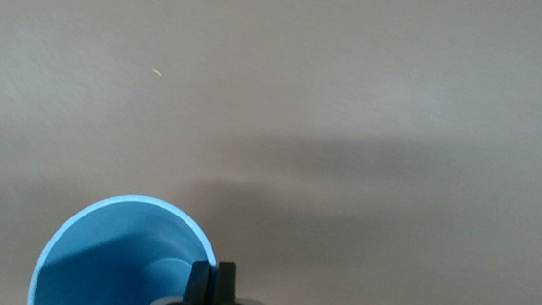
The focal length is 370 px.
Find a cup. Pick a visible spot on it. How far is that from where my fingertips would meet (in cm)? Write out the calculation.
Where the fingertips would meet: at (214, 299), depth: about 16.4 cm
Cup: at (110, 260), depth: about 19.0 cm
Forward = object depth - fingertip depth = 19.0 - 16.4 = 2.6 cm
Right of the fingertips: about -5.4 cm
Down from the fingertips: about -1.0 cm
Total distance = sqrt(forward^2 + right^2 + down^2) = sqrt(2.6^2 + (-5.4)^2 + (-1.0)^2) = 6.1 cm
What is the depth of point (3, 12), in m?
0.28
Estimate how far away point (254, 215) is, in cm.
31.1
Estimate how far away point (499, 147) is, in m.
0.33
